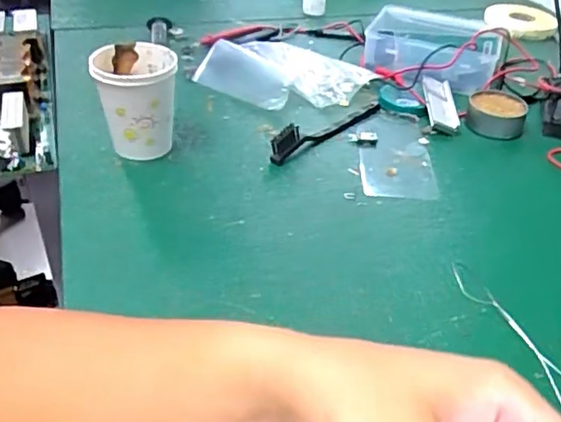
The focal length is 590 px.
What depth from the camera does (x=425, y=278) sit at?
0.440 meters

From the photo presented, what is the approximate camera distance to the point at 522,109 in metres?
0.617

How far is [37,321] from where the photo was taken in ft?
1.025

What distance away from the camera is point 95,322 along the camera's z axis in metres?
0.309

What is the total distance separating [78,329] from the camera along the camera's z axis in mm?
305

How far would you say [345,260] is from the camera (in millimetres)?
459

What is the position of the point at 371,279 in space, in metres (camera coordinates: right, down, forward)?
(0.069, 0.052, 0.443)

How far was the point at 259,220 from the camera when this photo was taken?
0.495 meters

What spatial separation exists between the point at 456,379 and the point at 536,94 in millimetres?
585

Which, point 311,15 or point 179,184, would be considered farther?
point 311,15

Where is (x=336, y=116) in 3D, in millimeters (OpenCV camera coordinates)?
(62, -103, 634)

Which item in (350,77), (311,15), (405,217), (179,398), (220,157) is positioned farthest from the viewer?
(311,15)

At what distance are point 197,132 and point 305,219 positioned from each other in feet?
0.561

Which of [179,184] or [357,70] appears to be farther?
[357,70]

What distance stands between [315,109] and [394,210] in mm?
199

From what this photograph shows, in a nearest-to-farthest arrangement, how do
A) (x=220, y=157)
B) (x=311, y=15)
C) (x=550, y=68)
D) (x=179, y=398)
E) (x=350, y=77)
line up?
1. (x=179, y=398)
2. (x=220, y=157)
3. (x=350, y=77)
4. (x=550, y=68)
5. (x=311, y=15)

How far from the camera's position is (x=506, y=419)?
0.711 ft

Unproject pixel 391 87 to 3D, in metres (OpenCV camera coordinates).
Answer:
(0.132, -0.147, 0.684)

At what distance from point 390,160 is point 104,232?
27.3 centimetres

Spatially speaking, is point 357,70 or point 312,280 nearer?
point 312,280

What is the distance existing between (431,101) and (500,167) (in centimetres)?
11.6

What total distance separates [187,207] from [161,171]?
6.3 centimetres

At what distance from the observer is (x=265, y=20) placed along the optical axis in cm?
85.6
